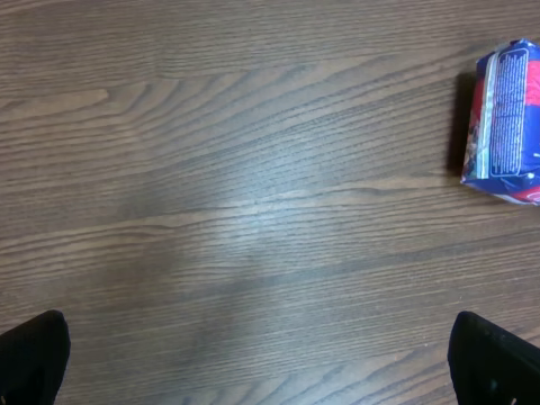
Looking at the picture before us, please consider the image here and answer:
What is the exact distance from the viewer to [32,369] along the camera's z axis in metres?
0.073

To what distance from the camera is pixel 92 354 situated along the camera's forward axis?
312 mm

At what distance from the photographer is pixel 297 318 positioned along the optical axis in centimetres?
33.7

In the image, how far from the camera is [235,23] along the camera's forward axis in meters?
0.349

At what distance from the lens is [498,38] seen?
15.08 inches

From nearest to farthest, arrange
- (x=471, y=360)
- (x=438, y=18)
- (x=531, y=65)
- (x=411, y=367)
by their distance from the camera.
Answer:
(x=471, y=360), (x=531, y=65), (x=411, y=367), (x=438, y=18)

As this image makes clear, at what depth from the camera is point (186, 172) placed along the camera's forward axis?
0.333m

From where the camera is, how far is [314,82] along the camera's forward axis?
13.97 inches

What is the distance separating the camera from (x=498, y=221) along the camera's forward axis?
368mm

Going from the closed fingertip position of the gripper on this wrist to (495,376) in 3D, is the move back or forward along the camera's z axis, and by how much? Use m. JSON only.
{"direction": "back", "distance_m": 0.019}

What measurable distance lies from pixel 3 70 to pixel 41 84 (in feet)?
0.117

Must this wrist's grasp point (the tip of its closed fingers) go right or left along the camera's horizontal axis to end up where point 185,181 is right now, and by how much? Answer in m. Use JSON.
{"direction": "left", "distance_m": 0.073}

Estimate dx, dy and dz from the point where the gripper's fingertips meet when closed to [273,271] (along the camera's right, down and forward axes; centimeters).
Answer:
(0.8, 3.0, 24.2)

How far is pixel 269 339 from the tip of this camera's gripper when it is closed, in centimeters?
25.4

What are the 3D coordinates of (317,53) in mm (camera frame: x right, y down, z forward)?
(46, -145, 357)

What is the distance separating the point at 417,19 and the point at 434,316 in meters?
0.294

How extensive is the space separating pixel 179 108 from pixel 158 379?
24.6 centimetres

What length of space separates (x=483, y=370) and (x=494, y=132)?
30.4cm

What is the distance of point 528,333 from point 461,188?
0.155 metres

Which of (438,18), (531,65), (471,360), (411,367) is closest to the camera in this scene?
(471,360)

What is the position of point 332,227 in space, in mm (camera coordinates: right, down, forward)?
(58, 24, 347)

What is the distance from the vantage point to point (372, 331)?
345 millimetres

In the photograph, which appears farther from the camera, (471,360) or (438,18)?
(438,18)

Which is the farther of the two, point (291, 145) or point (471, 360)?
point (291, 145)

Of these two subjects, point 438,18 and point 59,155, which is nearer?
point 59,155

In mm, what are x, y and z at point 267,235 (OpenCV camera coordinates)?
(-3, 31, 339)

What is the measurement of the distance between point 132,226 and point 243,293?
0.117 metres
